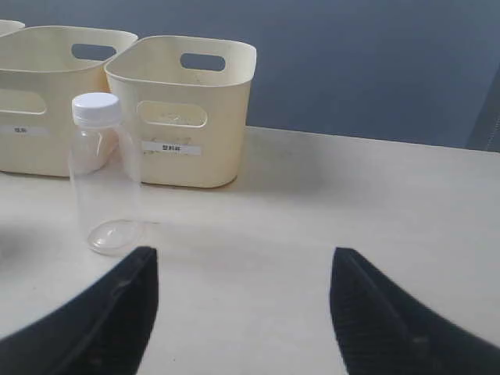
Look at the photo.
I want to touch the white cap located at (96, 109). How should I move, in my own frame?

Estimate: 12.3 cm left, 0.8 cm up and 21.8 cm forward.

Left or right of the gripper: the bin located at (184, 101)?

That's left.

how far r the fingers from the bottle located at (105, 154)

Approximately 25.4 cm.

